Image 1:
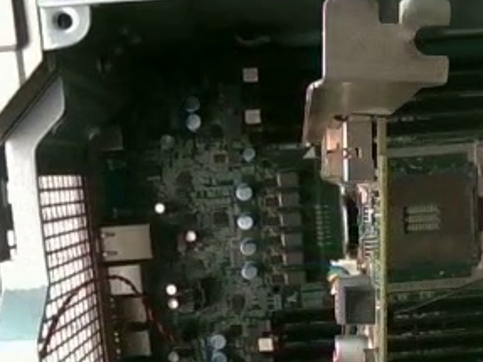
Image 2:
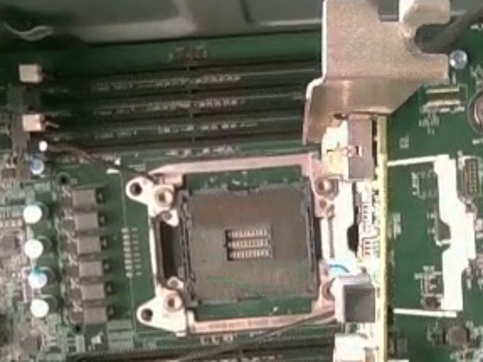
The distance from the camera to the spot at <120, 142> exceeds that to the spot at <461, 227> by 63 mm.
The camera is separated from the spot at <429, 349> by 287 mm.
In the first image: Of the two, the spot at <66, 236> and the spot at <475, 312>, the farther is the spot at <475, 312>.
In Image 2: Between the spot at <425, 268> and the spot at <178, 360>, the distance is 117 mm.
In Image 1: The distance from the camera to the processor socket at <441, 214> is 341 mm.
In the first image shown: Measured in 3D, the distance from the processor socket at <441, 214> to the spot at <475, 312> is 56 mm.
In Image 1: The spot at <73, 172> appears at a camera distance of 307 mm.
